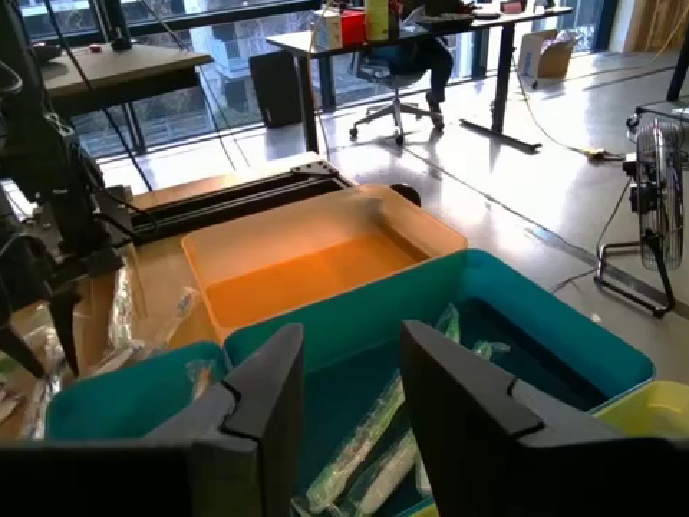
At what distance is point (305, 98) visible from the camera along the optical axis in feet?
8.312

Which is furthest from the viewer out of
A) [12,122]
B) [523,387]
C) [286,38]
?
[286,38]

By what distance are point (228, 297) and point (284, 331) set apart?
424 mm

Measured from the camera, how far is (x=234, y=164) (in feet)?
9.988

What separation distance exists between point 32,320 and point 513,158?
9.360 ft

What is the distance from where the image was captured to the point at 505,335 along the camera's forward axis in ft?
1.380

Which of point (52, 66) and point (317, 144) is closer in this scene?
point (52, 66)

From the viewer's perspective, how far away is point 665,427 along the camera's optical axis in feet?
1.004

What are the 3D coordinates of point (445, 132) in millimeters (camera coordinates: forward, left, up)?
(3395, -723, 906)

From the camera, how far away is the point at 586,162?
2.755 m

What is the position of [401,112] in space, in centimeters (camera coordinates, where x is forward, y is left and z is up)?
(355.5, -42.4, 110.7)

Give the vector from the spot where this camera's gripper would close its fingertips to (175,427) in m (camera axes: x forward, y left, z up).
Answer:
(-0.051, 0.025, -0.003)

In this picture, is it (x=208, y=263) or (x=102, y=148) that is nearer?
(x=208, y=263)

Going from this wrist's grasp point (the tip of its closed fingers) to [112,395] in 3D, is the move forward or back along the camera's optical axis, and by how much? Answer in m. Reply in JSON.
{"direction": "forward", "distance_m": 0.212}

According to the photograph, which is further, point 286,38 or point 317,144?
point 317,144

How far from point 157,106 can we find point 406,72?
6.118 ft

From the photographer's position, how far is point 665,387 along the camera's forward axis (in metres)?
0.299

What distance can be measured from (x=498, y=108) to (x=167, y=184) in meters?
2.244

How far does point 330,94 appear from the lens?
3642mm

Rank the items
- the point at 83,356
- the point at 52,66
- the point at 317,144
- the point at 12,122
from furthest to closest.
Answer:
the point at 317,144 → the point at 52,66 → the point at 12,122 → the point at 83,356

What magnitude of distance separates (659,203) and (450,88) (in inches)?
107.85

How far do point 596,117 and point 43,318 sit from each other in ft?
12.181

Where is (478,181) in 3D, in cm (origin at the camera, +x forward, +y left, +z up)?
(266.9, -75.1, 43.4)

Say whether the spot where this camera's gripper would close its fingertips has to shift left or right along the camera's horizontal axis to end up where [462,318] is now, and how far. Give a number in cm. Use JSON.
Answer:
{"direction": "right", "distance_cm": 10.7}

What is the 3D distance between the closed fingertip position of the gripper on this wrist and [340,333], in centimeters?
29.0

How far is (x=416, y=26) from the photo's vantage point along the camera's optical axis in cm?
240.8

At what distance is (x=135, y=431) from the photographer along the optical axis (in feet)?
1.109
